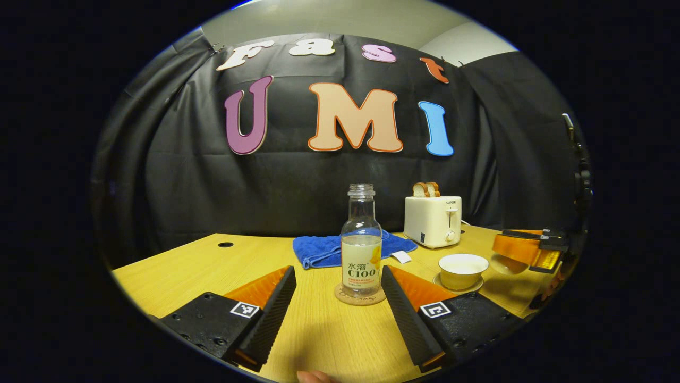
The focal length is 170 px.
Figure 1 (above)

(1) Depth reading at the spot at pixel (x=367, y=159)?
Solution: Somewhere near 54.7 cm.
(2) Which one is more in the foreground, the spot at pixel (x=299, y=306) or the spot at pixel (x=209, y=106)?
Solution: The spot at pixel (x=299, y=306) is the nearer one.
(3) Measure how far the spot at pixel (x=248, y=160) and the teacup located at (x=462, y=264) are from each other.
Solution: About 62.5 cm.
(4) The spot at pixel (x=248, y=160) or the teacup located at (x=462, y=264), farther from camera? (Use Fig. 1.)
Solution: The spot at pixel (x=248, y=160) is the more distant one.
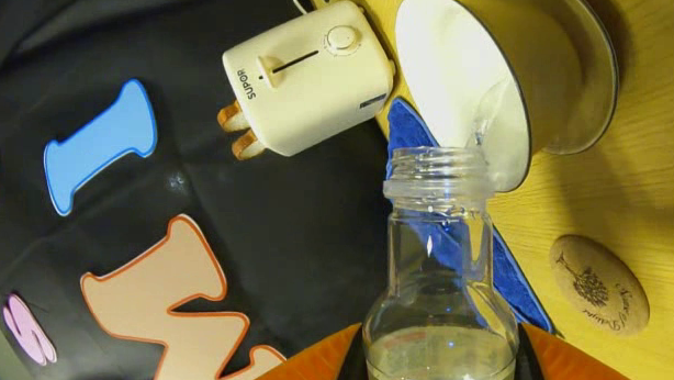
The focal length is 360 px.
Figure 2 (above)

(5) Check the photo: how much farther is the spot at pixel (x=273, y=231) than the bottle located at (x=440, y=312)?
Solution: My estimate is 39.7 cm.
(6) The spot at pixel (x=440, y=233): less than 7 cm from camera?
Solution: No
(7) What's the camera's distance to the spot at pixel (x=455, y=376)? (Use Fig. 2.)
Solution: I'd estimate 8.8 cm.
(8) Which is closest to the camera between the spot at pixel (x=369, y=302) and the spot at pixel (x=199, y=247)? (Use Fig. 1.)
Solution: the spot at pixel (x=369, y=302)
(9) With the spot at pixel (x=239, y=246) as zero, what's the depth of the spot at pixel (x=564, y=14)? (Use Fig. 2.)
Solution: Something like -40.8 cm.
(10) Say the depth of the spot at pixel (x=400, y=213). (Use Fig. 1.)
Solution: 58.4 cm.
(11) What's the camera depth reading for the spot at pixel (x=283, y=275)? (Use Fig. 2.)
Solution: About 48.5 cm.
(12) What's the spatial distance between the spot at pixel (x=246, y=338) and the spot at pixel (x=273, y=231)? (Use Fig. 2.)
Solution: About 18.7 cm apart.
